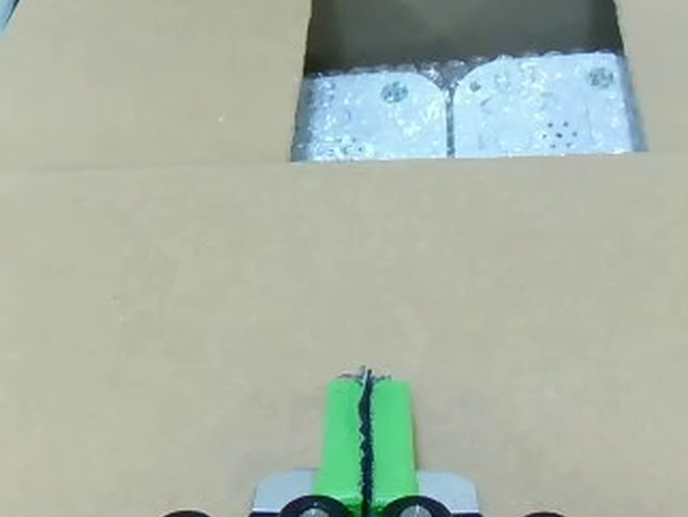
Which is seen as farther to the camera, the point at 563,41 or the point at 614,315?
the point at 563,41

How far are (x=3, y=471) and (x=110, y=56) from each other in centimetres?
15.3

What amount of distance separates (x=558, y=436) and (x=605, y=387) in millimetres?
15

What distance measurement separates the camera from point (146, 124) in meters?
0.233

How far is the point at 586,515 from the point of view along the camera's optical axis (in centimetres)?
13.9

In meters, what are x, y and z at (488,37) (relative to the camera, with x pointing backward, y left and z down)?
(-0.321, -0.063, -0.095)

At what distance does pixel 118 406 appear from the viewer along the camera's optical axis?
0.540ft

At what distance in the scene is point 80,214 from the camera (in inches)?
7.75

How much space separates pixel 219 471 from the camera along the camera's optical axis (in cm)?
15.4

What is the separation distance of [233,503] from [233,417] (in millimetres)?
19

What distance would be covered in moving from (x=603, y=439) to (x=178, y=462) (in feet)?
0.285

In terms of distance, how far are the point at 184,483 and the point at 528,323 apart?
80mm

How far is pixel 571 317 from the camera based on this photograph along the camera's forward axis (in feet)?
0.534

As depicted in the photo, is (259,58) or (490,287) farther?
(259,58)

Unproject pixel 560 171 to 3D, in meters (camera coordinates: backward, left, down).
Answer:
(-0.186, -0.054, -0.021)

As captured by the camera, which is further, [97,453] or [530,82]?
[530,82]

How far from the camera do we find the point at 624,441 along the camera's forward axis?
0.145m

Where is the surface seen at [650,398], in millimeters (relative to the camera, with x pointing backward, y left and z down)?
(-150, -63, 29)

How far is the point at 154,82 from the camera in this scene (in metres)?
0.244

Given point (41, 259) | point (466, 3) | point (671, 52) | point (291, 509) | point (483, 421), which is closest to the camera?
point (291, 509)

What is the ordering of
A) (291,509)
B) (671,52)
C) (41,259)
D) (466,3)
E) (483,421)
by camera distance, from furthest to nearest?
(466,3) > (671,52) > (41,259) > (483,421) > (291,509)

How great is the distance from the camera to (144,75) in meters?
0.247

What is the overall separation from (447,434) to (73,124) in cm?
15.9
